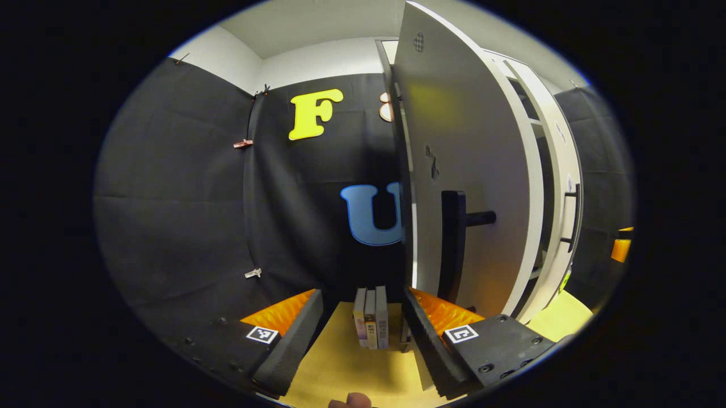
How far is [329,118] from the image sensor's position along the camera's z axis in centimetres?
79.1

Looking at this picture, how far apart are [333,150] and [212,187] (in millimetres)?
582

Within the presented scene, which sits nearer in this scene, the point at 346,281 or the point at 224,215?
the point at 224,215

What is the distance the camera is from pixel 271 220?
798mm

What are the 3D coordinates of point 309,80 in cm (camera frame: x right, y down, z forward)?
(-31.0, -83.0, 77.4)

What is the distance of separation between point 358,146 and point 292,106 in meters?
0.464

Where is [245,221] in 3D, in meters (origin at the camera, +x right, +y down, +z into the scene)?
(-0.563, 0.083, 0.740)

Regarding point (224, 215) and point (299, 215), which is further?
point (299, 215)

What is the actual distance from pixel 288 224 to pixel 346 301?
55.5 centimetres

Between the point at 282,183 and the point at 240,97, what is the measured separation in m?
0.659

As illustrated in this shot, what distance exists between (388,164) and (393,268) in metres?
0.569

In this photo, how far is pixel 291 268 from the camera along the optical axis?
816 millimetres

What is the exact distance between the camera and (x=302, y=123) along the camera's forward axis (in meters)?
0.788

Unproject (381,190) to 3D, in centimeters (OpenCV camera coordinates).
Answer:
(8.3, -8.4, 80.5)

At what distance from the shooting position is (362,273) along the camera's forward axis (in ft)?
2.769

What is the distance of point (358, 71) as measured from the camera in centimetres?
76.2

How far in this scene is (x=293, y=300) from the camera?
4.50 inches

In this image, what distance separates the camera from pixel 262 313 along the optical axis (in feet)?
0.283

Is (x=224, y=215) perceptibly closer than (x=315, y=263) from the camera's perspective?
Yes

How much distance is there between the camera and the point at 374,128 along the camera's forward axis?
0.784 metres

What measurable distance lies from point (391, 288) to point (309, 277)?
1.387 ft
